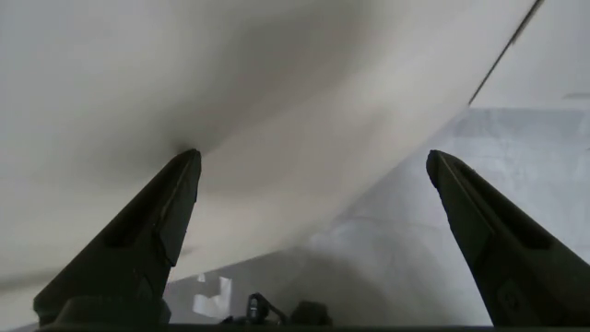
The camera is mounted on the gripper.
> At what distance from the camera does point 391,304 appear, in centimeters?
It's 62.5 cm away.
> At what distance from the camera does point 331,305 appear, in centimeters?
It's 66.5 cm away.
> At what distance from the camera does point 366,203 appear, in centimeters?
It's 68.9 cm away.
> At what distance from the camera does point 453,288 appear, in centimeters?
It's 59.6 cm away.
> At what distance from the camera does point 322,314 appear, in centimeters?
It's 64.8 cm away.
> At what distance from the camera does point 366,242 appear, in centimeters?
It's 66.8 cm away.
